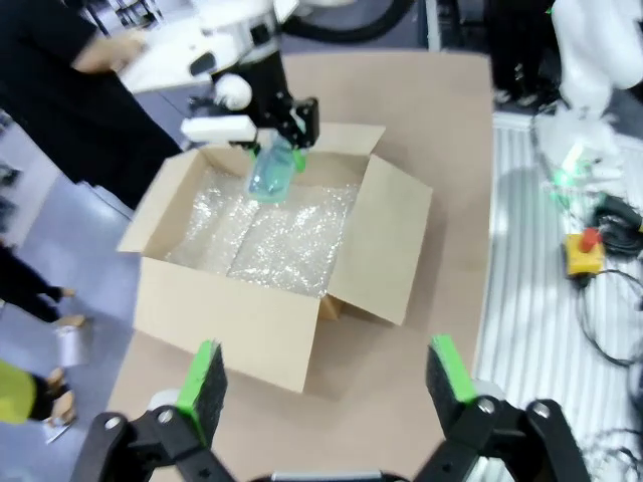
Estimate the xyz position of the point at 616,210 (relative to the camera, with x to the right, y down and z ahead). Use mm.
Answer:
(630, -77, 594)

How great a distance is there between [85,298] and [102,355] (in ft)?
1.490

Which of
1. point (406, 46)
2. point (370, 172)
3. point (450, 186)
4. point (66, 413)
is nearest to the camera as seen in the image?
point (370, 172)

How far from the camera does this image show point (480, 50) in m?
2.025

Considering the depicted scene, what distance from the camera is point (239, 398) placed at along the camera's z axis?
1.731 feet

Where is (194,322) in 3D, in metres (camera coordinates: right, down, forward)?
(-0.196, 0.118, 0.534)

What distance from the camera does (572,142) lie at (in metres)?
0.658

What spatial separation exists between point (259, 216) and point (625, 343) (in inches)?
30.40

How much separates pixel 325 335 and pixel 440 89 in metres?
0.599

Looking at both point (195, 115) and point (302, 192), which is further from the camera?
point (302, 192)

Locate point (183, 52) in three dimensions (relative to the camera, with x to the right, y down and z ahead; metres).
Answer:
(-0.551, -0.775, 1.244)

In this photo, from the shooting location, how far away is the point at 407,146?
0.690 m

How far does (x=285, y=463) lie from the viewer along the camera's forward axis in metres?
0.462

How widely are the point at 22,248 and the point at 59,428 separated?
5.954 ft

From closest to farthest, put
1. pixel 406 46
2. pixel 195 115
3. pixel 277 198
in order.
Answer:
pixel 195 115 < pixel 277 198 < pixel 406 46

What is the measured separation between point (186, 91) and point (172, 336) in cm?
274.6

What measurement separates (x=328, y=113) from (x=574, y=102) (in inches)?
21.76

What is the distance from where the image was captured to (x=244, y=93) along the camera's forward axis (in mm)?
359

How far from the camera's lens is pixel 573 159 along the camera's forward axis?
68.5cm

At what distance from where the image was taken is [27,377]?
4.381 feet

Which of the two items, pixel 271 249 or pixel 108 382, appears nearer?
pixel 271 249

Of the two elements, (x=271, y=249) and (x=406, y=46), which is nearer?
(x=271, y=249)

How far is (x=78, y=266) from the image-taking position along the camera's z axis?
209.5 centimetres
